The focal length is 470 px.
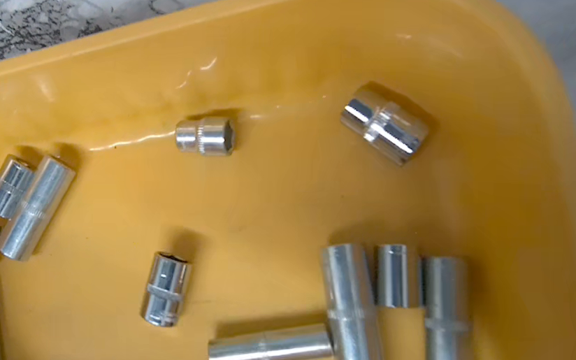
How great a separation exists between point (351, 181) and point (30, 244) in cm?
14.2

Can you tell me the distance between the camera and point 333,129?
19.9 centimetres

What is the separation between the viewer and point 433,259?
7.08 inches

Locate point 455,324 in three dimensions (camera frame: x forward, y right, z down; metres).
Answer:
(0.175, 0.053, 0.046)

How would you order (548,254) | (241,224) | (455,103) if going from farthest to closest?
(241,224)
(455,103)
(548,254)

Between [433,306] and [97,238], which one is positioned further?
[97,238]

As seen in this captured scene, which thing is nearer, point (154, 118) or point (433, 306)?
point (433, 306)

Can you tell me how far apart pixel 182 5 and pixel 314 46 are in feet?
0.28

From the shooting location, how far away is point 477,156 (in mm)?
180

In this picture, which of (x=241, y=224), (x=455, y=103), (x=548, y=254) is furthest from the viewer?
(x=241, y=224)

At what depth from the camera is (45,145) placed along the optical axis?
7.99 inches

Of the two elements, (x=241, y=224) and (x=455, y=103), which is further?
(x=241, y=224)

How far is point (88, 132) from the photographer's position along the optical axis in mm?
202

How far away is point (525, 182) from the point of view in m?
0.15

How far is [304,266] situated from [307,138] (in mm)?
48

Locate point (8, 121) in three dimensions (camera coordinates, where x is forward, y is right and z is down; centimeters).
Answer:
(17.9, -11.8, -2.4)

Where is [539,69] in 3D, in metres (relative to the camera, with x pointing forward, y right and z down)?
(0.135, 0.057, -0.024)

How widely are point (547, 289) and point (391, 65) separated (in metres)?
0.08

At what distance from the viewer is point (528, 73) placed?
0.14 m

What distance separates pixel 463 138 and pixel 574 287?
66 millimetres

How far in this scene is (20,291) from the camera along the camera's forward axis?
0.660ft

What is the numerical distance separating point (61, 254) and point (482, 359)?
174 mm

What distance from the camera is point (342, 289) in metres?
0.18
